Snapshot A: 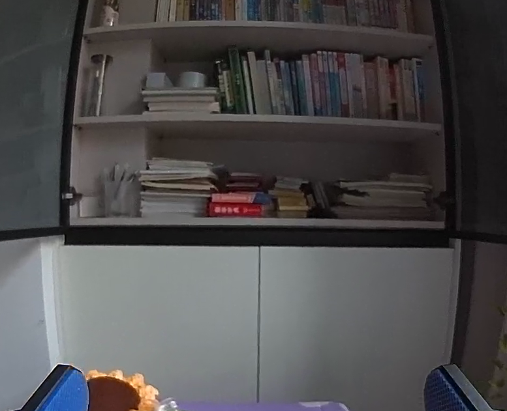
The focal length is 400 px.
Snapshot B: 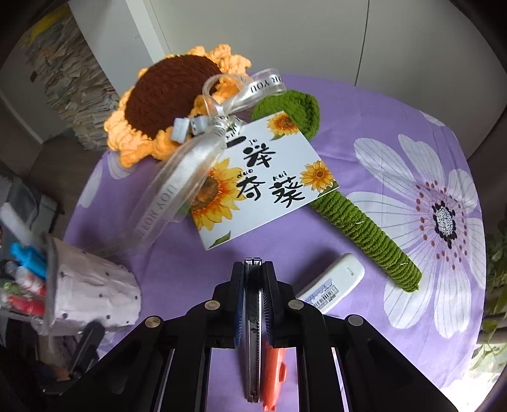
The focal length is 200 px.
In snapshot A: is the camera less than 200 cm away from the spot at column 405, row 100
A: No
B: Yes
B: Yes
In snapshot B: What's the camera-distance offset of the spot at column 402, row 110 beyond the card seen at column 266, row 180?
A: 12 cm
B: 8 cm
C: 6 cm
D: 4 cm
C: 6 cm
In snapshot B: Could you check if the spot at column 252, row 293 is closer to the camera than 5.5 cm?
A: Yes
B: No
B: No
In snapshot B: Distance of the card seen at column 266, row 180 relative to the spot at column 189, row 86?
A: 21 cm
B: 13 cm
B: 13 cm
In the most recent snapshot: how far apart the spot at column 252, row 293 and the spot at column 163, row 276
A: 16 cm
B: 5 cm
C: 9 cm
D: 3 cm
C: 9 cm
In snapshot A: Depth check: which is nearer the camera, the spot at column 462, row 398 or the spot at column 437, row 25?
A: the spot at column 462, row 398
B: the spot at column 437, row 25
A: the spot at column 462, row 398
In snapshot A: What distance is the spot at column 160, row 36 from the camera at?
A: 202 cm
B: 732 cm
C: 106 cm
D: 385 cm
C: 106 cm
